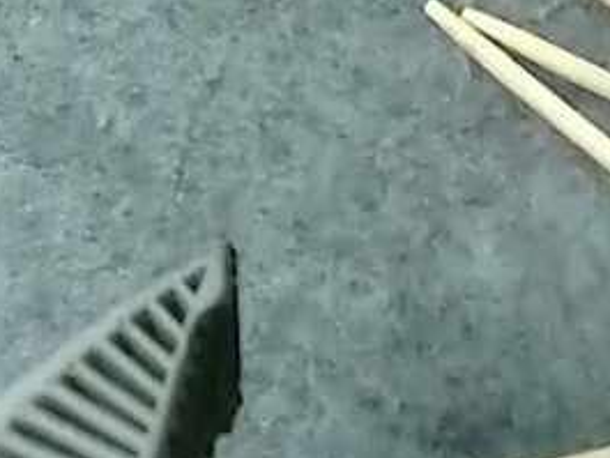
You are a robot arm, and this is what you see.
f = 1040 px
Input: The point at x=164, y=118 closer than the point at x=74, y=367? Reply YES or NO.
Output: NO
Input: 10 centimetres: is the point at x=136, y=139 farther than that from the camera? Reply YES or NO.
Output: YES
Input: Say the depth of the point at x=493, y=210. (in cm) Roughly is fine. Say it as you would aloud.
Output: twenty-one centimetres
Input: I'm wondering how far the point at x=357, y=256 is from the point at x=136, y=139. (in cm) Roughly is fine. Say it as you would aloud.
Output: five centimetres
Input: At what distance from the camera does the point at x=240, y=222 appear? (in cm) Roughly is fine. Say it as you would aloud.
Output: twenty-one centimetres
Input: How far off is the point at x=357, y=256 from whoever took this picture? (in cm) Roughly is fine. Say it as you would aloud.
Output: twenty-one centimetres
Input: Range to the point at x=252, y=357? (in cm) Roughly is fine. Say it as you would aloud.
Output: twenty-one centimetres
